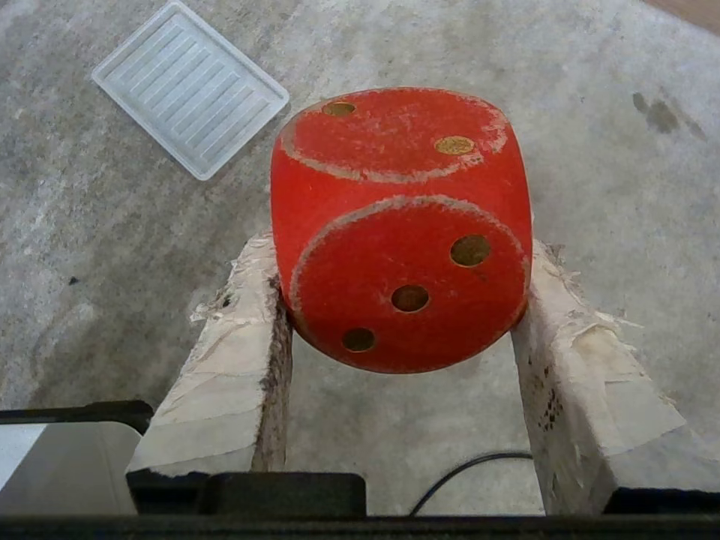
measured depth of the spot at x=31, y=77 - 75.3 cm.
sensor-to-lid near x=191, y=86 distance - 72.6 cm.
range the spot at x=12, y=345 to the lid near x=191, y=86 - 45.1 cm.
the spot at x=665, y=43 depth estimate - 69.4 cm.
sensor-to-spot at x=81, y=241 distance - 68.7 cm.
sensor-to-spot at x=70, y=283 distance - 67.5 cm.
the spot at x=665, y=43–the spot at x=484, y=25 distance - 26.2 cm.
